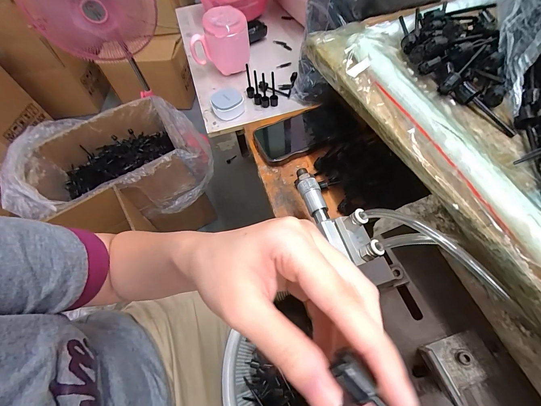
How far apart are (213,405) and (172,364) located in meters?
0.085

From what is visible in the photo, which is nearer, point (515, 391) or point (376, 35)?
point (515, 391)

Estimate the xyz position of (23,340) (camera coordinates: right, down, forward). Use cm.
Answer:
(-18.3, 10.2, 19.5)

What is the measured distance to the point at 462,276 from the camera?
0.857 ft

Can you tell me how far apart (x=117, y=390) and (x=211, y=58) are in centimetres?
53.8

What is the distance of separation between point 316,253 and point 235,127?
385 millimetres

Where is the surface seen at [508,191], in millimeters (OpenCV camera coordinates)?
(162, -8, 180)

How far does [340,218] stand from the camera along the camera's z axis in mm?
255

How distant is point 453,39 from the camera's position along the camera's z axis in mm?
250

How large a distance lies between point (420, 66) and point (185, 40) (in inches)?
22.27

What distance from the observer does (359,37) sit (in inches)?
11.36

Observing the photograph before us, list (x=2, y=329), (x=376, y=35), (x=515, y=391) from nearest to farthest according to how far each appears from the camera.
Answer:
1. (x=2, y=329)
2. (x=515, y=391)
3. (x=376, y=35)

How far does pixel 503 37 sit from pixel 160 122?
1.007 m

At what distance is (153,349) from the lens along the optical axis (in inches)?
14.88

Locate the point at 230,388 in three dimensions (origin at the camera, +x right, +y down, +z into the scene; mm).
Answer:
(-62, 290, 413)

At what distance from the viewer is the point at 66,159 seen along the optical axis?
3.123 ft

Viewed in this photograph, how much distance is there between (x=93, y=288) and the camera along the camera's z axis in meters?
0.269

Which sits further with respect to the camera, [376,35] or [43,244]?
[376,35]

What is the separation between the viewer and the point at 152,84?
1417mm

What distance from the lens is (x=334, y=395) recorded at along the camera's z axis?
0.336 ft

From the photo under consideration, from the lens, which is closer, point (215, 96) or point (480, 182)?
point (480, 182)

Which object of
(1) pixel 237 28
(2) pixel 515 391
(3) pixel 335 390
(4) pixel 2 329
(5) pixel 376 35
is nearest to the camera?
(3) pixel 335 390

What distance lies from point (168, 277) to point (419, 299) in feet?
0.758
